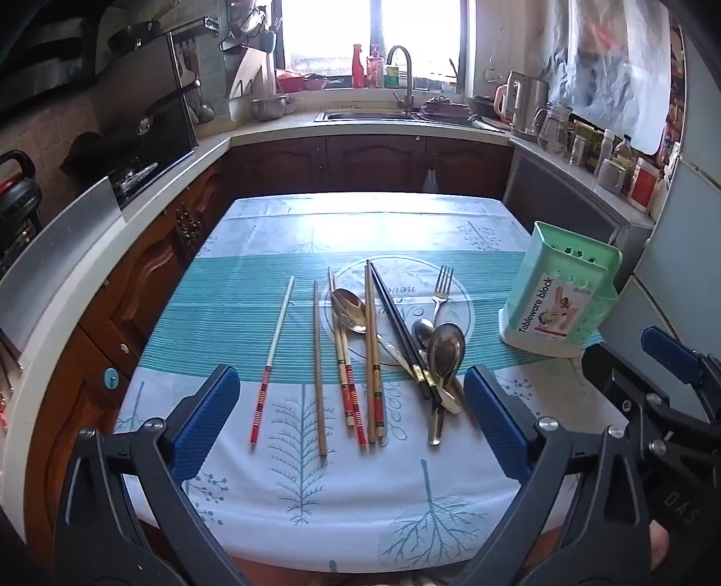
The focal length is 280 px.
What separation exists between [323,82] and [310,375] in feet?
4.762

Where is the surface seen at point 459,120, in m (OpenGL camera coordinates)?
(0.465, 0.717, -1.002)

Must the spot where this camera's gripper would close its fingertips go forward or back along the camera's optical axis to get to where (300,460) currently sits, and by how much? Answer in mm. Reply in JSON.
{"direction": "forward", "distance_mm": 83}

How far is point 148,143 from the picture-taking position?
61.5 centimetres

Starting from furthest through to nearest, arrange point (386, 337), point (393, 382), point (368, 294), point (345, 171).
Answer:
point (345, 171) → point (368, 294) → point (386, 337) → point (393, 382)

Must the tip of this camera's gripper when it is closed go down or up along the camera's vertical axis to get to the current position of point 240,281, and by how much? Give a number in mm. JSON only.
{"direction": "up", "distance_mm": 40}

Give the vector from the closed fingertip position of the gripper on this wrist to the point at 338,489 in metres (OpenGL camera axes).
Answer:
(-0.013, -0.145, -0.063)

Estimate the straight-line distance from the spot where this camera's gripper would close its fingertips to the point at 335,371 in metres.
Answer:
0.170

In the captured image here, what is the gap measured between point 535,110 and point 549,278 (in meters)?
1.060

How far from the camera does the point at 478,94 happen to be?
1.174m

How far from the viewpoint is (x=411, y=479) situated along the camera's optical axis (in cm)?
19.9

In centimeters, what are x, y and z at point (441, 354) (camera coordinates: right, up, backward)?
(9.2, -7.2, -27.1)

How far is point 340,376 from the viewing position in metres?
0.279

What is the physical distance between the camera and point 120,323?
1.208 feet

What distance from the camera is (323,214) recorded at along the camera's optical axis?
547 mm

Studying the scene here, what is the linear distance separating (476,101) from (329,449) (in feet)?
5.194

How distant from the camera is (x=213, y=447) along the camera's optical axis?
0.703 feet

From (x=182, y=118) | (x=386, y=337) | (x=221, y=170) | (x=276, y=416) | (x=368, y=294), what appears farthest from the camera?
(x=221, y=170)

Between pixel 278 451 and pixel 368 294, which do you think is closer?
pixel 278 451

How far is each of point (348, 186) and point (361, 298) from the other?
0.726m

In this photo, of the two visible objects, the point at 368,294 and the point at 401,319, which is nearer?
the point at 401,319

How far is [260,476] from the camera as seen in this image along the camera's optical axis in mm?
199

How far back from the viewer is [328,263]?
1.402ft

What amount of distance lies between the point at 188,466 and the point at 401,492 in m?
0.203

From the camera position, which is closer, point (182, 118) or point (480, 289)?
point (480, 289)

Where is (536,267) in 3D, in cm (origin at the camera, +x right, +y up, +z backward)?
(18.8, 1.8, -24.2)
